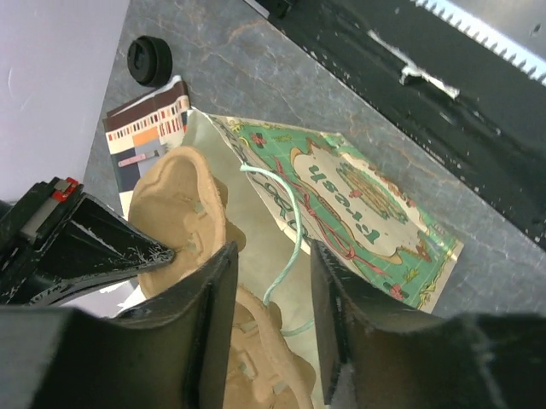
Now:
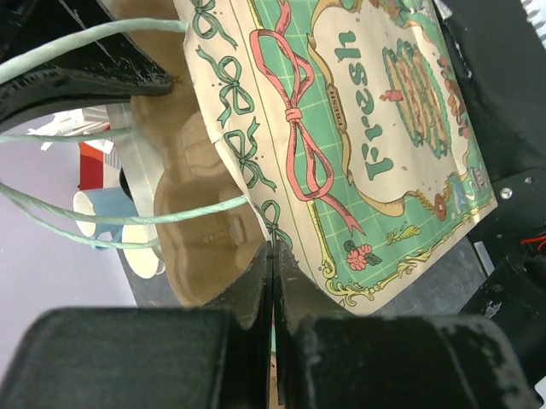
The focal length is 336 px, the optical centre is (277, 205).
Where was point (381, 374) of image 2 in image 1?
on the gripper
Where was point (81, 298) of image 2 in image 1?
out of view
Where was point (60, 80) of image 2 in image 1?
moved
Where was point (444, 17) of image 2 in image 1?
[453, 95]
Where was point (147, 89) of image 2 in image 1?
moved
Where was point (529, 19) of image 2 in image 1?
[530, 76]
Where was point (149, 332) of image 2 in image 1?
on the gripper
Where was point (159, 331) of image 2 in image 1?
on the gripper
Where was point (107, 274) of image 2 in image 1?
out of view
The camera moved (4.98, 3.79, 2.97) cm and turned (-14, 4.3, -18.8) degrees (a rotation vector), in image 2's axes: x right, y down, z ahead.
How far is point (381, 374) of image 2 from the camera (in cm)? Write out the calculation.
In image 1: it moves with the camera, so can't triangulate
Depth ≈ 3.0 cm
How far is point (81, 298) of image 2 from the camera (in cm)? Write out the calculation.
In image 1: out of view, so can't triangulate
Depth ≈ 72.8 cm
